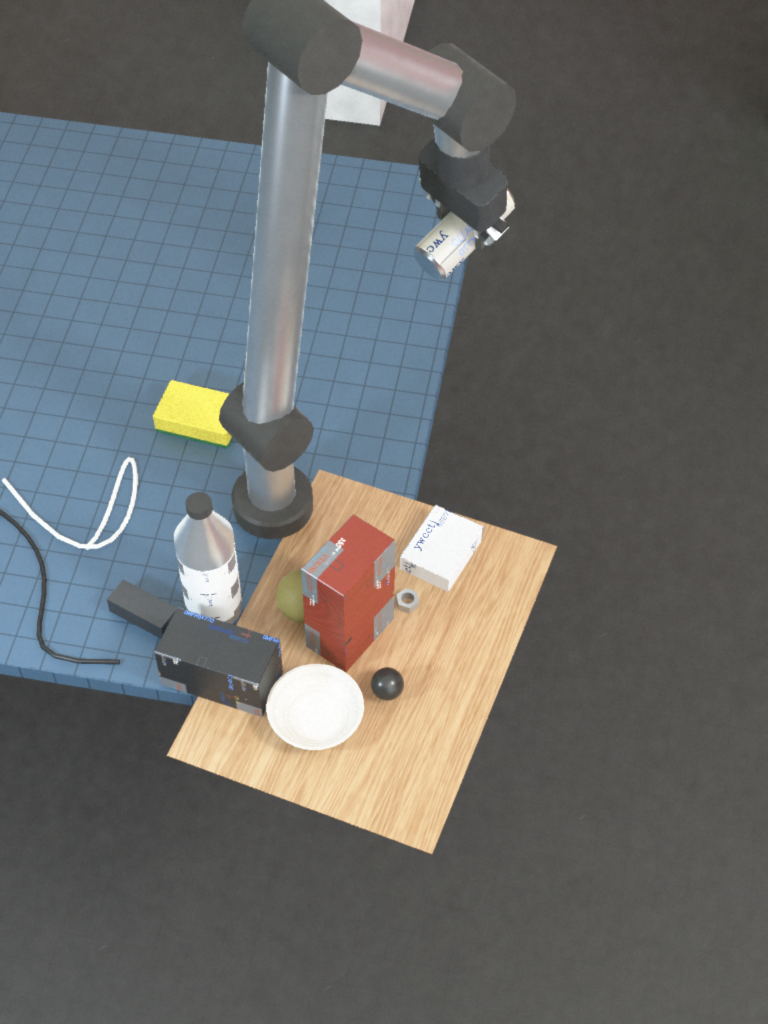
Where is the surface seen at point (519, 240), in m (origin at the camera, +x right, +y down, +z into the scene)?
(0.274, -0.549, 3.197)

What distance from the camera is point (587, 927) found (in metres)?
2.350

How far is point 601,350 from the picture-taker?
9.920 ft

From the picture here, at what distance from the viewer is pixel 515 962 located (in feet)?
7.606

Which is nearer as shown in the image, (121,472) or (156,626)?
(156,626)

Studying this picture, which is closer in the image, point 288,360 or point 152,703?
point 288,360

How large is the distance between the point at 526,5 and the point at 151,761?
205.7 cm

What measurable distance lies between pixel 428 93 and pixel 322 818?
124.6cm

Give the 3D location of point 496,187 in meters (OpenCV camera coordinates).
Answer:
(0.127, -0.367, 1.787)

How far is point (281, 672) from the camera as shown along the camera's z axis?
190.3 centimetres

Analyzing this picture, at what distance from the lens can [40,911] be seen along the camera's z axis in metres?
2.360

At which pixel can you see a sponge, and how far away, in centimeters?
(192, 414), 210.4 centimeters

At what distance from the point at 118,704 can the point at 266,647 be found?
798 mm

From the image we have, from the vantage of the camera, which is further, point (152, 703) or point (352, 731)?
point (152, 703)

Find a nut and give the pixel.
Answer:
(408, 595)

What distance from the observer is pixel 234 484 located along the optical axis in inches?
80.21

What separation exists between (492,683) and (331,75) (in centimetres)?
75.7

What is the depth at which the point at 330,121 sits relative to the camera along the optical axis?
11.175 ft

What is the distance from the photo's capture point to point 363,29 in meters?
1.540
